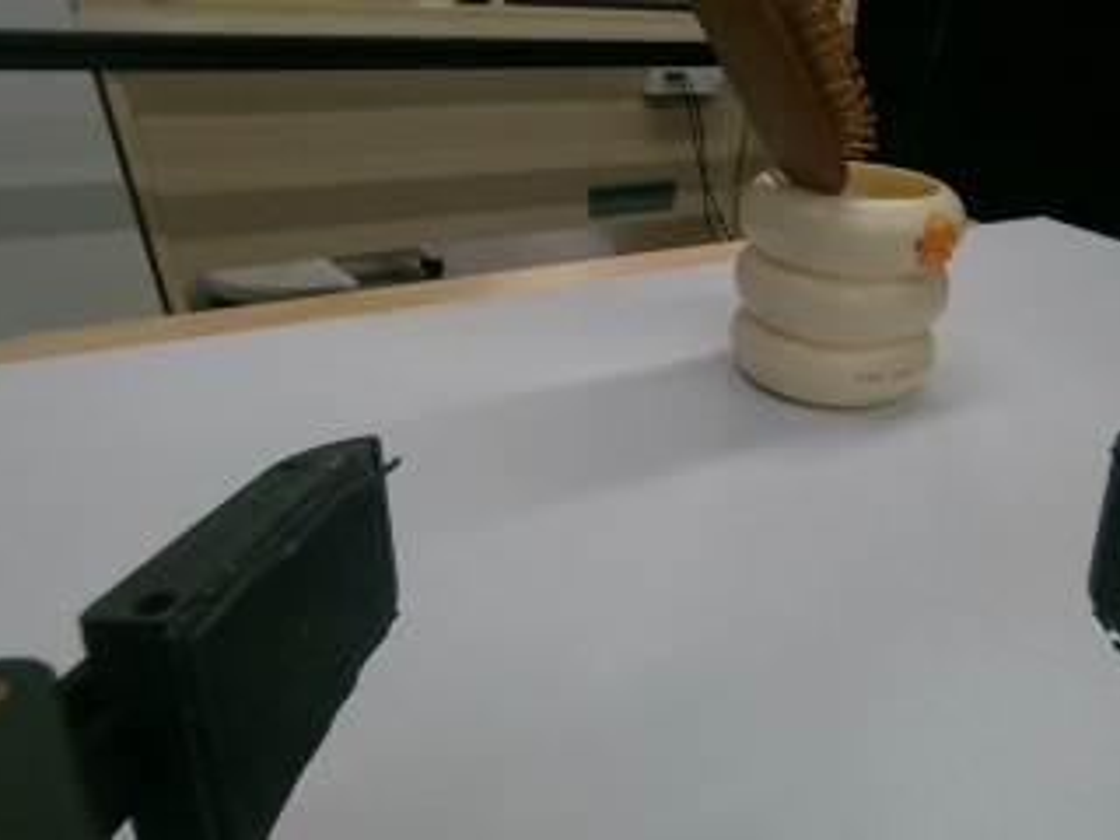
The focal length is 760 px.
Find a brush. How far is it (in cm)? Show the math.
Pixel: (792, 78)
Opposite edges: (746, 107), (852, 54)
Apparent span = sqrt((852 - 746)^2 + (107 - 54)^2) = 119 px
Physical span ≈ 4.6 cm
Distance = focal length * physical span / apparent span = 760 * 4.6 / 119 = 29.4 cm
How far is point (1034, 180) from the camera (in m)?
1.520
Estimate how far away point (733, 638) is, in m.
0.235
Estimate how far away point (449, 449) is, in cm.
32.0
